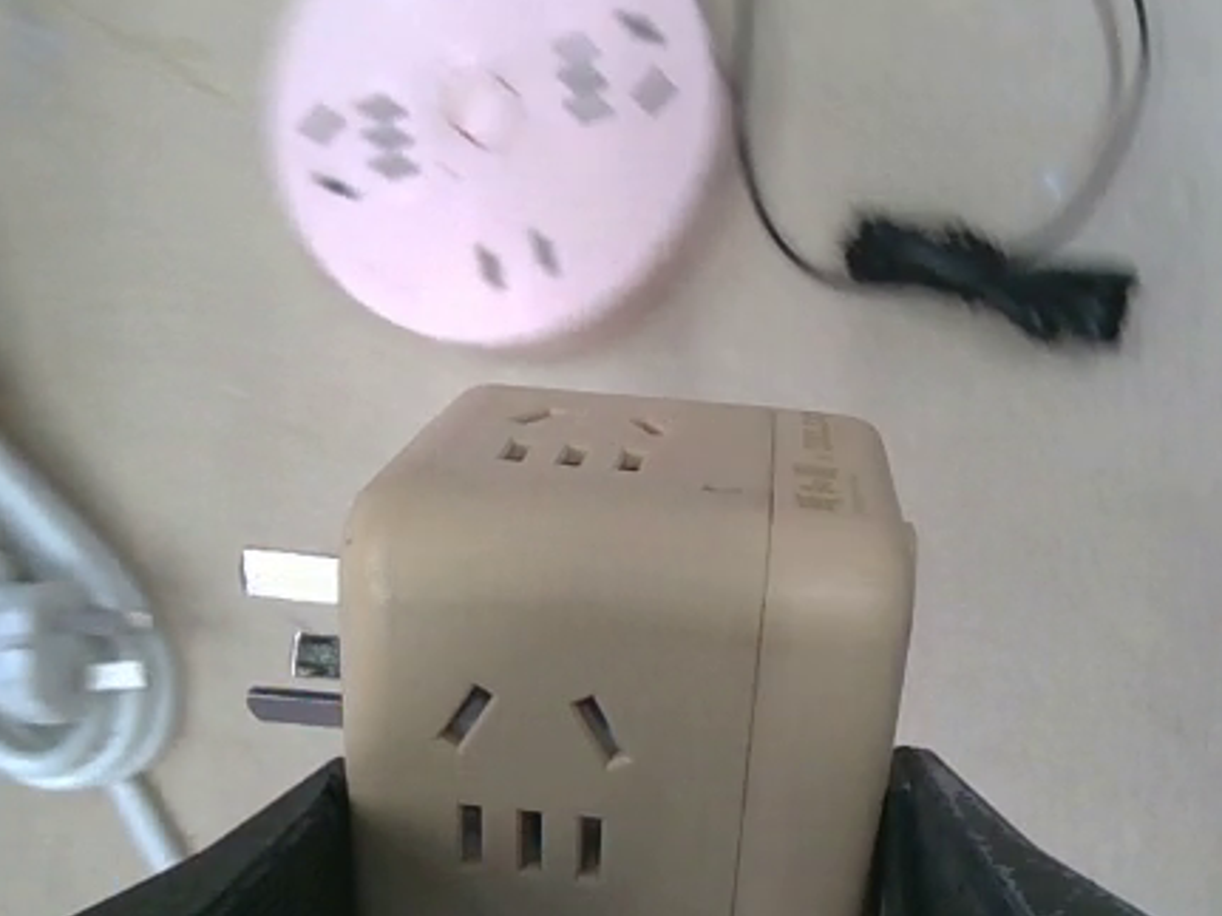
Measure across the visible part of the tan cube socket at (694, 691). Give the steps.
Real size ~ 5.4 cm
Opposite edges: (344, 658), (894, 711)
Size in the image = sqrt((894 - 344)**2 + (711 - 658)**2) = 553 px
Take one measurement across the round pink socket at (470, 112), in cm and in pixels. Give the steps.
Real size ~ 10.3 cm
Opposite edges: (267, 112), (724, 112)
Size in the image = 724 - 267 = 457 px
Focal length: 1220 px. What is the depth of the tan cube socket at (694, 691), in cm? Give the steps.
Distance from the camera = focal length * real size / size in the image = 1220 * 5.4 / 553 = 11.9 cm
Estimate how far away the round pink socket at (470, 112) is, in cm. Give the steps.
Distance from the camera = focal length * real size / size in the image = 1220 * 10.3 / 457 = 27.5 cm
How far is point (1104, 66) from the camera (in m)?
0.265
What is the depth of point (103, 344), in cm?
31.5
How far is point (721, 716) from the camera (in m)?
0.119
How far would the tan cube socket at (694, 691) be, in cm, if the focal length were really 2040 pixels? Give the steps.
Distance from the camera = focal length * real size / size in the image = 2040 * 5.4 / 553 = 19.9 cm
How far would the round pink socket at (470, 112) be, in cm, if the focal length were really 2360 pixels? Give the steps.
Distance from the camera = focal length * real size / size in the image = 2360 * 10.3 / 457 = 53.2 cm
